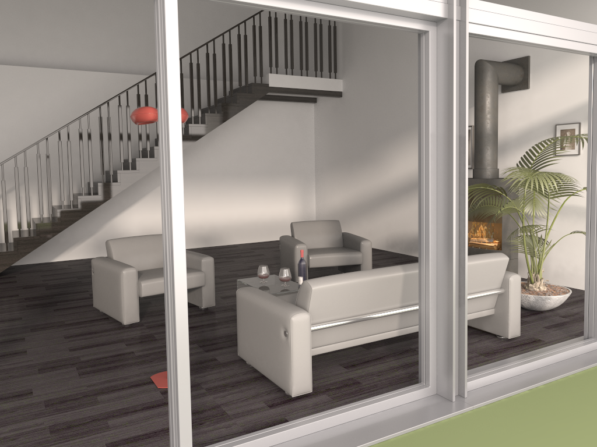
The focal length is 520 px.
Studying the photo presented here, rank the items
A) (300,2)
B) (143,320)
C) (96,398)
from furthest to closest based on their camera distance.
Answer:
1. (143,320)
2. (96,398)
3. (300,2)

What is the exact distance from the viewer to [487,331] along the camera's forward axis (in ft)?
13.9

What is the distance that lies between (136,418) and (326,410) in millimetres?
1075

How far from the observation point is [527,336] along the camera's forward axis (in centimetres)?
420

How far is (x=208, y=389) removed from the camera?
10.8 feet

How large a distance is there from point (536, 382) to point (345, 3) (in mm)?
2569

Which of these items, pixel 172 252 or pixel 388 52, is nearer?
pixel 172 252

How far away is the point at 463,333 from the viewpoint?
120 inches

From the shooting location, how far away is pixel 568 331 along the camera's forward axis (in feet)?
14.1

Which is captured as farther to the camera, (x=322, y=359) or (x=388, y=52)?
(x=388, y=52)

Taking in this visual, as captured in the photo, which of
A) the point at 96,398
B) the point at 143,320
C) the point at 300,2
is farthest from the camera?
the point at 143,320

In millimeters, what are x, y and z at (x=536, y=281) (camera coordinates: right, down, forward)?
(2271, 751, 4939)

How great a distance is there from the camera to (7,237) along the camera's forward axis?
6910 millimetres

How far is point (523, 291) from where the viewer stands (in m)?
4.95

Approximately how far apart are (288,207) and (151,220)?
105 inches

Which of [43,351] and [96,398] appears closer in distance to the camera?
[96,398]

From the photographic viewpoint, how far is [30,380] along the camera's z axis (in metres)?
3.47

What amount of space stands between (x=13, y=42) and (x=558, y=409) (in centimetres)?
920

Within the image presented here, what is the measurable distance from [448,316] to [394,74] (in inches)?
232

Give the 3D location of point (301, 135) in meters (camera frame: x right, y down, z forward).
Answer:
(0.05, -1.34, 10.22)

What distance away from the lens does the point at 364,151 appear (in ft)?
29.5

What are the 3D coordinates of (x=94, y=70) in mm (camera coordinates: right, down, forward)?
(-3638, -2379, 9197)

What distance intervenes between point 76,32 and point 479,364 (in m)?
8.52
